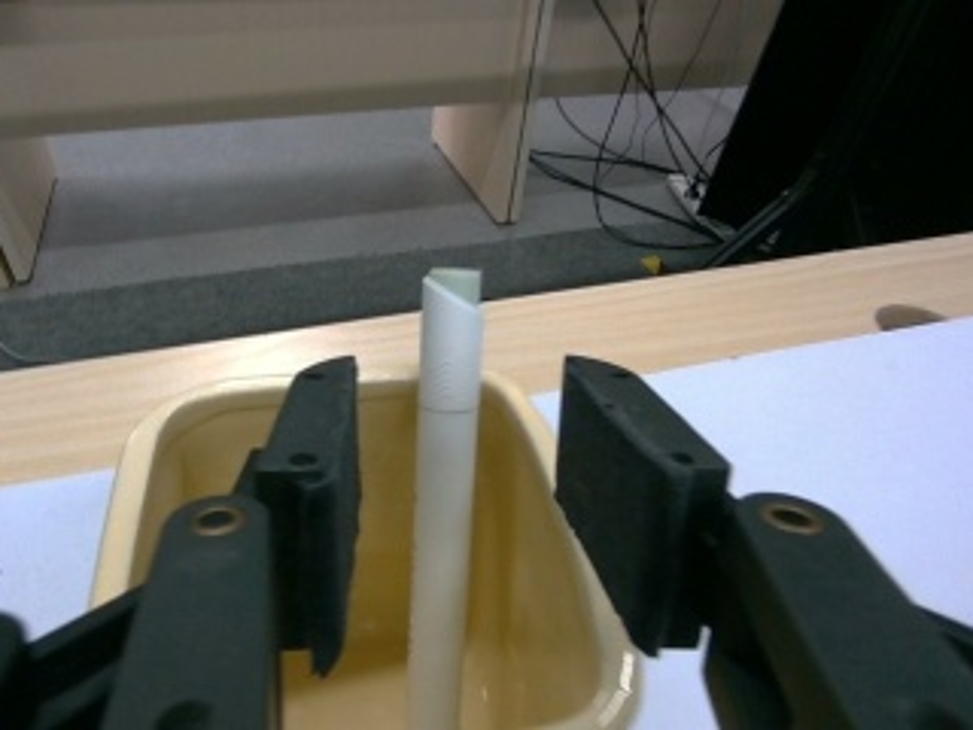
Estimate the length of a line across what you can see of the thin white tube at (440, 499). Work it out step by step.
Actual size ≈ 1.0 cm
Edges: (418, 499), (472, 501)
Size in pixels = √((472 − 418)² + (501 − 499)²) = 54 px
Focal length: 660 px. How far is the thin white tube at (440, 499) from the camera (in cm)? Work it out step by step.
Distance = focal length × actual size / size in pixels = 660 × 1.0 / 54 = 12.2 cm
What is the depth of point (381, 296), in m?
1.521
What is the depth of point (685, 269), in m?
1.614
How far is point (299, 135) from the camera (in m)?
2.176
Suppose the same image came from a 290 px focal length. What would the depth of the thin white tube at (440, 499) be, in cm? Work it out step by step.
Distance = focal length × actual size / size in pixels = 290 × 1.0 / 54 = 5.4 cm
